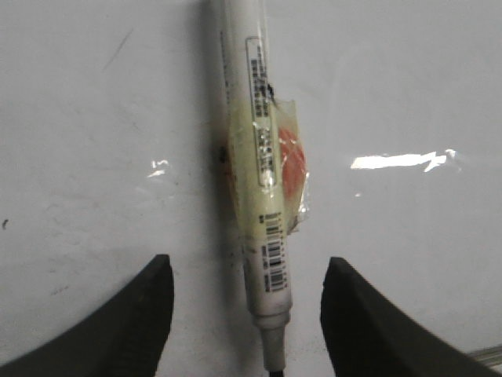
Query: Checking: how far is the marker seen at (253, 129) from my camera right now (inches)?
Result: 5
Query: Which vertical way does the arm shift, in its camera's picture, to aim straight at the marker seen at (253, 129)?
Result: up
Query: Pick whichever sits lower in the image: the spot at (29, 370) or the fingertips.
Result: the spot at (29, 370)
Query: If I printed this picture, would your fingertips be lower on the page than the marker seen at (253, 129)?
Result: yes
